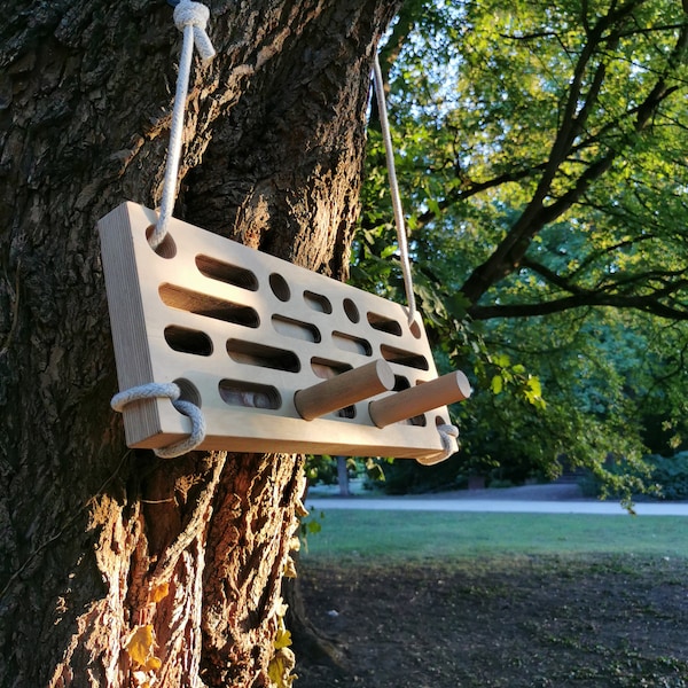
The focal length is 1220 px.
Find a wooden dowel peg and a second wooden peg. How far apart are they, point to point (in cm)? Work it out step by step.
Wooden dowel peg: pixel (344, 390), depth: about 109.9 cm
Second wooden peg: pixel (420, 399), depth: about 118.8 cm
Gap in the image plane: about 7.5 cm
Depth gap = 118.8 - 109.9 = 8.9 cm
Distance = sqrt(gap in the image plane^2 + depth gap^2) = sqrt(7.5^2 + 8.9^2) = 11.6 cm
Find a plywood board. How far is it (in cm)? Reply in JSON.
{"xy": [253, 344], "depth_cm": 116.9}
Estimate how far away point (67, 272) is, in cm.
122.5
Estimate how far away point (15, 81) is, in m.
1.23
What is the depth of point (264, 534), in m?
1.45
